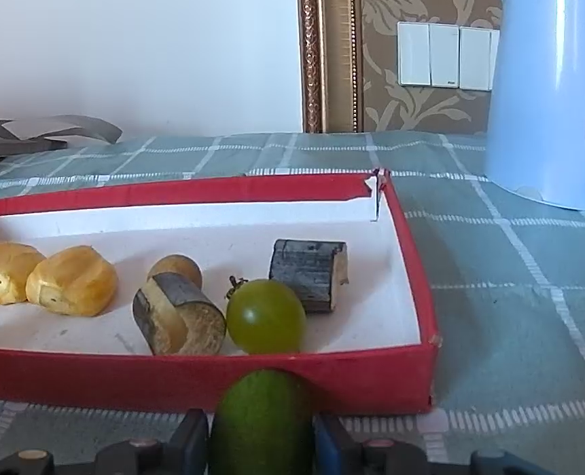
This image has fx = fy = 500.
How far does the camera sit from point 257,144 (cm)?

Approximately 60cm

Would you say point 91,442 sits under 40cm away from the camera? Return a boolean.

True

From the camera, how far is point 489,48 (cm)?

Approximately 65cm

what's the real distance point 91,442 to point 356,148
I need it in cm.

Approximately 46cm

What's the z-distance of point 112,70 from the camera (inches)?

Approximately 31in

